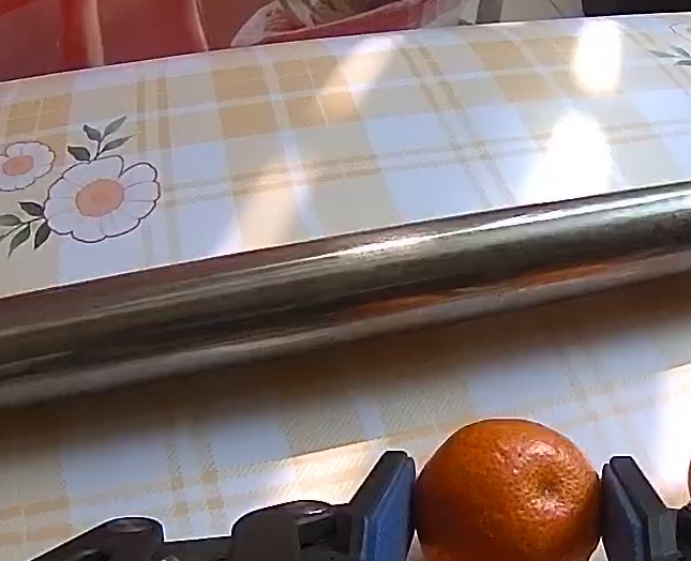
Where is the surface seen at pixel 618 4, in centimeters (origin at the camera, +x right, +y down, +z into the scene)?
(43.9, -46.2, 121.9)

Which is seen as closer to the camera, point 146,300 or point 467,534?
point 467,534

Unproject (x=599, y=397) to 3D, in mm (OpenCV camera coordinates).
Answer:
(65, 31, 200)

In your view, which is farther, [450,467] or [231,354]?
[231,354]

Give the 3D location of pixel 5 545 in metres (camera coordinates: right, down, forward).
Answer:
(-0.083, 0.061, 0.171)

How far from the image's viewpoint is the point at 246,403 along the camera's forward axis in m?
0.198

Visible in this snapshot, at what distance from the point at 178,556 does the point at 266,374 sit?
0.344 feet

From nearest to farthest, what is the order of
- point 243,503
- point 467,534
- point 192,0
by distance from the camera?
point 467,534 → point 243,503 → point 192,0

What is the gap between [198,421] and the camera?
0.195 meters

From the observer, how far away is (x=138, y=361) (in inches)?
7.39

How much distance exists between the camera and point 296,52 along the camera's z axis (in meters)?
0.314

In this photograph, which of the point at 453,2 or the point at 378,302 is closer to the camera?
the point at 378,302

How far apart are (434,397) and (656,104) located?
16.5cm

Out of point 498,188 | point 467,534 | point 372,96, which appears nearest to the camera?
point 467,534

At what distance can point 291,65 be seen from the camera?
30.3 cm

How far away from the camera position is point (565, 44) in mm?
321

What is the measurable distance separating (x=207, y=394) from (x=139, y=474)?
0.089 feet

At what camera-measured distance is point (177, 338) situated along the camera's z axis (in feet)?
0.617

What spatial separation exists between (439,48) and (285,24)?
0.442 m

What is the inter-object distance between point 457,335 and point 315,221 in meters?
0.060

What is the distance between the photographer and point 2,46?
48.2 centimetres

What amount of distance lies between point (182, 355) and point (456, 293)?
70 mm

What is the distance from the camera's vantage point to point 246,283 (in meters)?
0.191
